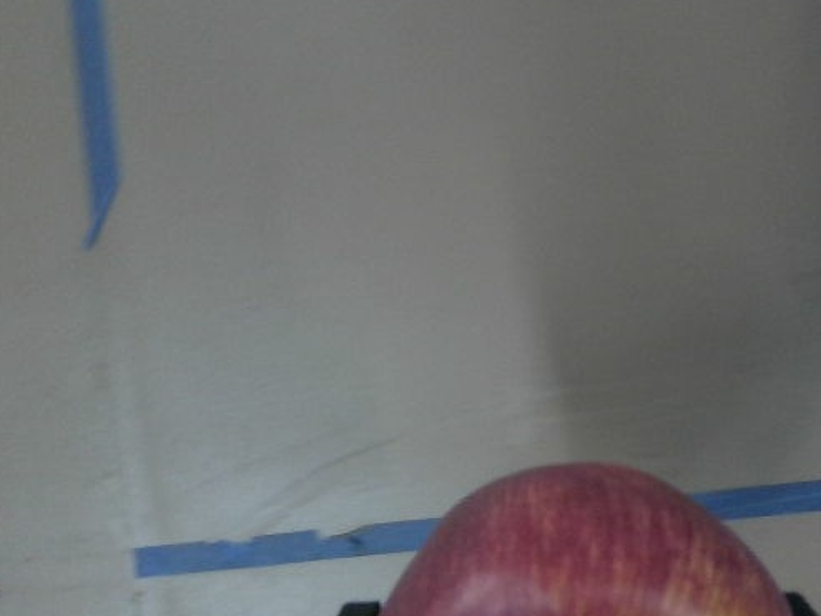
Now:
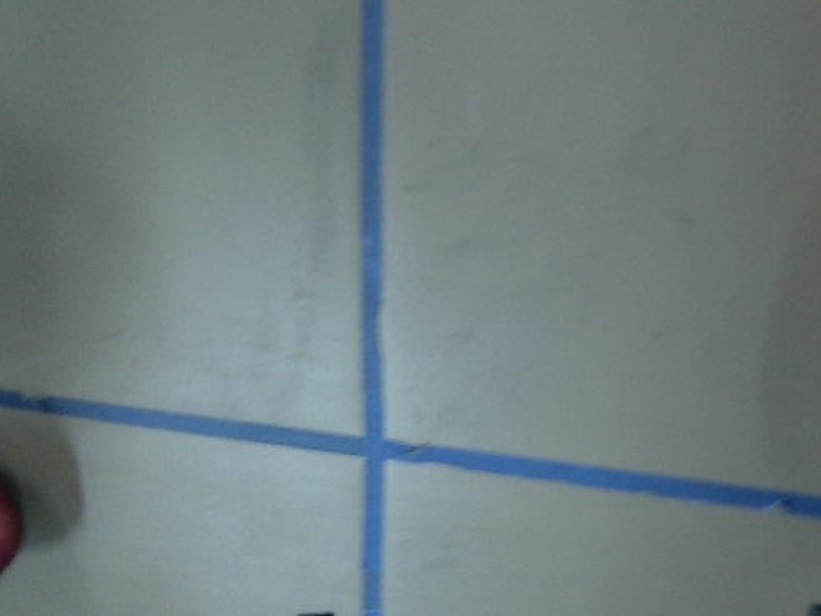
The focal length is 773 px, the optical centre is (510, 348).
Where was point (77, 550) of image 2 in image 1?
out of view
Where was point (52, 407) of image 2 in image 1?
[374, 533]
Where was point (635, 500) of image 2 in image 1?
out of view
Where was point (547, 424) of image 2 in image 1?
out of view
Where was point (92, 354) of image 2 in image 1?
[448, 432]
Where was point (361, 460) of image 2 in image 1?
out of view
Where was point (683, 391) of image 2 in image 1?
out of view
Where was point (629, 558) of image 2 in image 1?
out of view
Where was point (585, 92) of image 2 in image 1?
out of view
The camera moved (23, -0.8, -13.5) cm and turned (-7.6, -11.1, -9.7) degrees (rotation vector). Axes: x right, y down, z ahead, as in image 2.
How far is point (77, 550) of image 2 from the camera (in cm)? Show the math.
Same point in image 1: out of view, so can't triangulate
Estimated depth: about 40.6 cm
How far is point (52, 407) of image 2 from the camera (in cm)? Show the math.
Same point in image 1: (374, 533)
Lens distortion: small
Corrected for the turn = (374, 533) rotated by (7.6, 11.1, 9.7) degrees = (506, 413)
Disparity in x = 506 - 52 = 454 px
Pixels from centre = 506 - 510 = -4 px
Depth = (focal length * move right - pixels from centre * move ahead) / disparity = (773 * 23 - (-4) * (-13.5)) / 454 = (17779 - 54) / 454 = 17725 / 454 = 39.0 cm
